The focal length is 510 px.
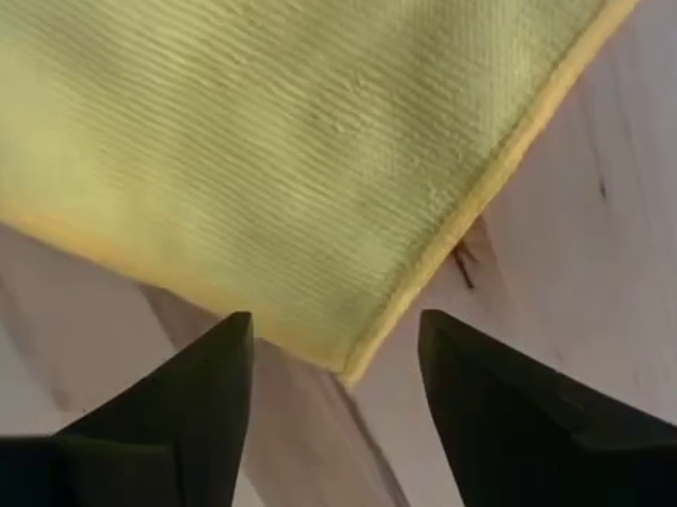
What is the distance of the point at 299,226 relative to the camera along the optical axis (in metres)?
0.12

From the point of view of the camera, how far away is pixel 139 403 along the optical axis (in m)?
0.06

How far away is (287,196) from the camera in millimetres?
117

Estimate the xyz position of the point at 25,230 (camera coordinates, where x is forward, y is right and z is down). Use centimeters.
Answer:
(12.6, -8.3, -0.6)

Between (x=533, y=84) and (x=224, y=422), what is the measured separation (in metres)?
0.08

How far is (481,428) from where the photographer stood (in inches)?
3.19

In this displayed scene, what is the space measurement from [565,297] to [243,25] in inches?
3.67

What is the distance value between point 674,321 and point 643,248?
1.9 cm

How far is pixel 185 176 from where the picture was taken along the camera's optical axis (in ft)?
0.38

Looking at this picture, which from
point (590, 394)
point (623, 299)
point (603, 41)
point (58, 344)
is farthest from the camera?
point (58, 344)

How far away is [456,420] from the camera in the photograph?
0.09m

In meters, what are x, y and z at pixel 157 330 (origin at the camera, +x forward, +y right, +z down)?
(0.137, -0.050, 0.021)

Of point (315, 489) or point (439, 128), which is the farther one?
point (315, 489)

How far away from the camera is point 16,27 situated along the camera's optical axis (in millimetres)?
108

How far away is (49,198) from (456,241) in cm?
10.1

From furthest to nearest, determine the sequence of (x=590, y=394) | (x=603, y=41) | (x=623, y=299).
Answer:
(x=623, y=299) → (x=603, y=41) → (x=590, y=394)

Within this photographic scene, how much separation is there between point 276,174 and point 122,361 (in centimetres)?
7.5

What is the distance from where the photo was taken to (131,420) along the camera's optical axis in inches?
2.36

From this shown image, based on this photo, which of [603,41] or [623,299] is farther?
[623,299]

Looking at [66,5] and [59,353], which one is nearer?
[66,5]

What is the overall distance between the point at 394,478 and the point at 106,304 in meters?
0.09

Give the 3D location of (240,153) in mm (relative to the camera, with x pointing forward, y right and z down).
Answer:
(114, -23, -23)

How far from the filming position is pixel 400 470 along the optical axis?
0.472ft
